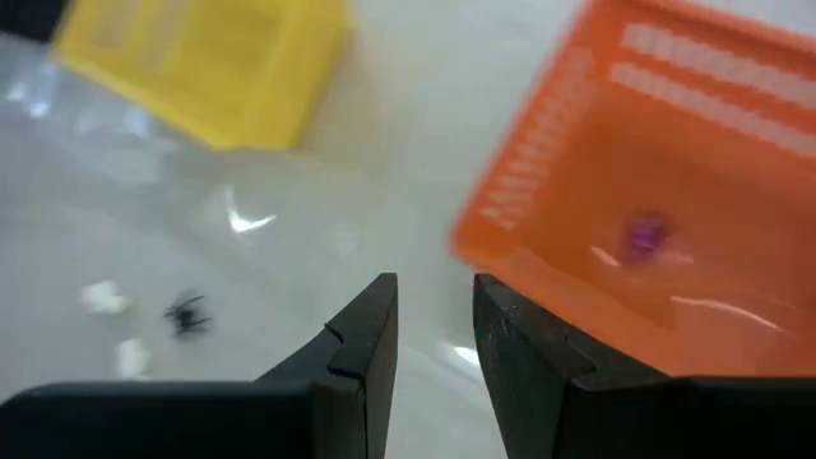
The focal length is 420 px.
To center the yellow basket @ <222, 61> on the gripper's axis, what sideways and vertical motion is required? Measure in millimetres. Answer: Needs 130 mm left and 63 mm up to point at the yellow basket @ <222, 61>.
L/R offset to the black spider from the tips? Measure in millimetres. Answer: Roughly 152 mm left for the black spider.
Estimate the left/right move needed to align the gripper with the orange basket @ <639, 217>. Measure in millimetres. Answer: About 94 mm right, I think.
How much reach is still needed along the approach axis to get level with the yellow basket @ <222, 61>? Measure in millimetres. Answer: About 195 mm along the axis.
From the tips of the fingers, how far forward along the approach axis is the black spider? Measure in millimetres. Answer: Close to 131 mm.
How far does the TCP still need to travel forward to reach the level of the orange basket @ <639, 217>? Measure in millimetres. Answer: That'd be 79 mm.
